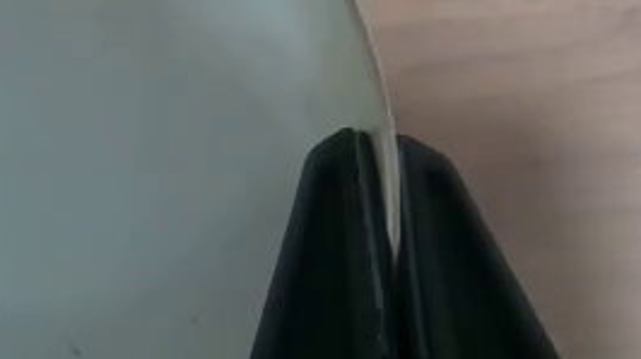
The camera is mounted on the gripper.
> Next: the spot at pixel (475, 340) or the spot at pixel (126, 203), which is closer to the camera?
the spot at pixel (475, 340)
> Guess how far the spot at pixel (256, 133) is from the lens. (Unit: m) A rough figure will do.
approx. 0.14 metres
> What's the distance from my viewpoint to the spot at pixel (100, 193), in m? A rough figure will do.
approx. 0.15 metres
